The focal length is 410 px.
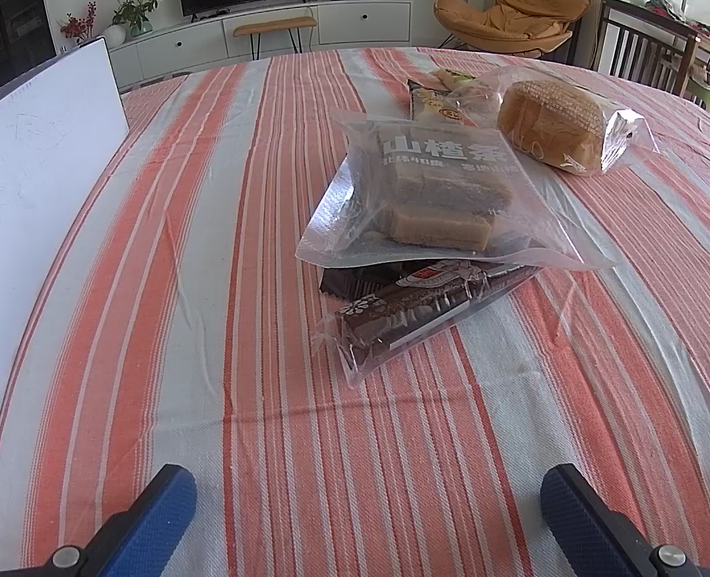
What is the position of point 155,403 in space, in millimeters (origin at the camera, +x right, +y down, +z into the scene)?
(-70, 38, 125)

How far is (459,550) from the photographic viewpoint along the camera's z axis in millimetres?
90

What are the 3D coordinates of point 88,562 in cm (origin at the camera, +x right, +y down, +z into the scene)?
(-5.4, 5.0, 5.3)

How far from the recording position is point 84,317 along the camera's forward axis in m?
0.156

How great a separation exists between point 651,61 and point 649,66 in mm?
36

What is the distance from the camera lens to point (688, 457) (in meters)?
0.100

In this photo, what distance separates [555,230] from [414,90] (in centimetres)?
19.6

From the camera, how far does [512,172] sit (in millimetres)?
160

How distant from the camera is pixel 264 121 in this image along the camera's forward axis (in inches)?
11.35

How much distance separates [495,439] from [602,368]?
0.054m

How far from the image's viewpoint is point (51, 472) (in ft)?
0.343

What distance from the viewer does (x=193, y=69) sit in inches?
89.60

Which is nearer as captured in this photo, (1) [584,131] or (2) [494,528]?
(2) [494,528]

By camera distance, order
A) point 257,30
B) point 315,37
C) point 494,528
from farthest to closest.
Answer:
1. point 315,37
2. point 257,30
3. point 494,528

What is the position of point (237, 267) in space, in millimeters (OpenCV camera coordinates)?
(-50, -10, 171)

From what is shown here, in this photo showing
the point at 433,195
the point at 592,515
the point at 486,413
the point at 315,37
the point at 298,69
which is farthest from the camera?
the point at 315,37

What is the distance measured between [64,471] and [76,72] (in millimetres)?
261

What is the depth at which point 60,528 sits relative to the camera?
91 mm

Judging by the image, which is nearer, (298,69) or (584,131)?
(584,131)

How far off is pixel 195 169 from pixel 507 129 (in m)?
0.205

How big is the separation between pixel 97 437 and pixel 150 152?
0.761 feet

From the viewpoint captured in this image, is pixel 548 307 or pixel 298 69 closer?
pixel 548 307

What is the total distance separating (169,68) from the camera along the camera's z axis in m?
2.229
